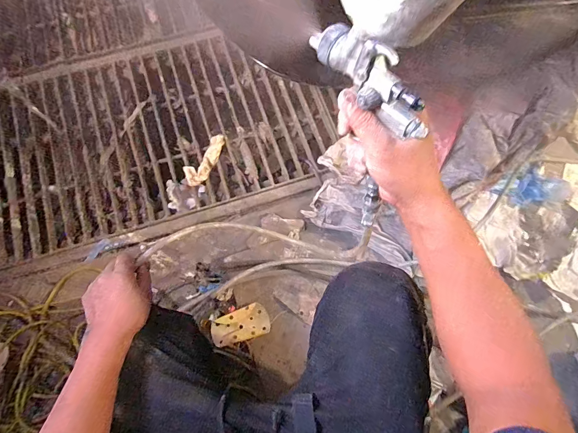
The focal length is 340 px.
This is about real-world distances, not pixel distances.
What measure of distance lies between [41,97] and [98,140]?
0.739 feet

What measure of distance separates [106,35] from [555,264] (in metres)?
1.468

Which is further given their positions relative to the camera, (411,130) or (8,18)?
(8,18)

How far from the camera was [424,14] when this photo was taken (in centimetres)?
23.1

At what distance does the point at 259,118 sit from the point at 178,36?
1.232ft

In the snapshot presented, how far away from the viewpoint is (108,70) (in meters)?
1.019

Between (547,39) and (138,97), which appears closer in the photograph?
(547,39)

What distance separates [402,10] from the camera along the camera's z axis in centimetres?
23.1

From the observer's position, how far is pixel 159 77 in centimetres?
100.7

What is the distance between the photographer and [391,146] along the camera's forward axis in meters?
0.328

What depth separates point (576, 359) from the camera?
0.841 metres

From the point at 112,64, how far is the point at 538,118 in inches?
46.17

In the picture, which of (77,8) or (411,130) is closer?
(411,130)

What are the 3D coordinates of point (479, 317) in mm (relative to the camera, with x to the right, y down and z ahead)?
(201, 106, 357)

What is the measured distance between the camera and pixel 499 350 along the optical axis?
349 millimetres

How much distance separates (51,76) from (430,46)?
103.7 cm

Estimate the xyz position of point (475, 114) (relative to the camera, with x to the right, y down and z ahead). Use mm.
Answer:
(457, -251, 829)

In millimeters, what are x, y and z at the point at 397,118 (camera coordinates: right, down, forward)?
(103, -93, 320)

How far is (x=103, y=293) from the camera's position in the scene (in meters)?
0.535

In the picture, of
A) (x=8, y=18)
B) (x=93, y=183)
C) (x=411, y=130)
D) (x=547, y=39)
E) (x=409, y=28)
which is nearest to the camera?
(x=409, y=28)

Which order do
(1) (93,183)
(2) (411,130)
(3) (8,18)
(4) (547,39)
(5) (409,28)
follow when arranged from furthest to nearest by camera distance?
1. (3) (8,18)
2. (1) (93,183)
3. (4) (547,39)
4. (2) (411,130)
5. (5) (409,28)

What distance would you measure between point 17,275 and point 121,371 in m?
0.556

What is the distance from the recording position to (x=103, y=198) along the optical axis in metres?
0.923
